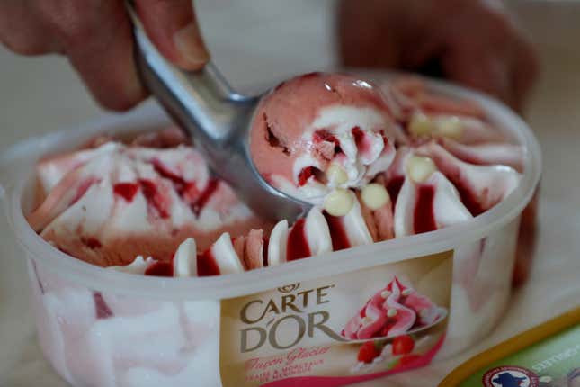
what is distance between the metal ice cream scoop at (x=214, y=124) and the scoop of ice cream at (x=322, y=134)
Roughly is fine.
I get 5 cm.
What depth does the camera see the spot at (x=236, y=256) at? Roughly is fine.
Its depth is about 38 cm.
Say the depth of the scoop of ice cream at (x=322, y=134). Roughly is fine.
Depth: 39 cm.
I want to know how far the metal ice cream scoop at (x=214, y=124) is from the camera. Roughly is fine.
42 cm.
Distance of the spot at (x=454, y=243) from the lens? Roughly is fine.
Estimated at 39 cm.
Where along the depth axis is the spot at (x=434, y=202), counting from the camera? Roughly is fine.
I'd say 41 cm.
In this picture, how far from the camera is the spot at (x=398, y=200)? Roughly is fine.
40 cm or so.
